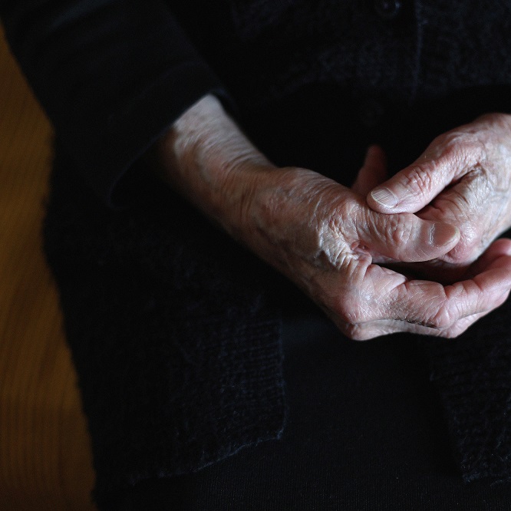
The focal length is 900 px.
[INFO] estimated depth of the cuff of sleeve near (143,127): 51.4 cm
